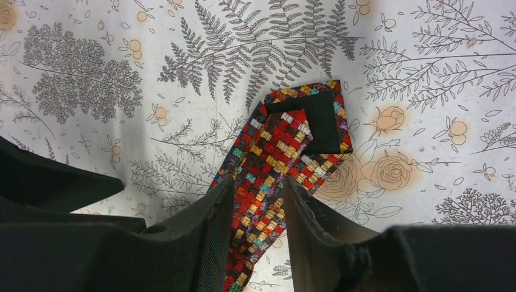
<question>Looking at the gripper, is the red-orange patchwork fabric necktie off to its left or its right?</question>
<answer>right</answer>
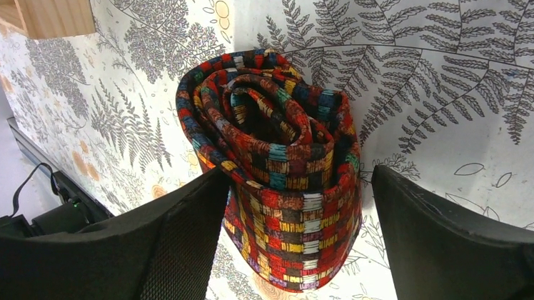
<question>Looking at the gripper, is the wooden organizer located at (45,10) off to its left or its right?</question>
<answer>left</answer>
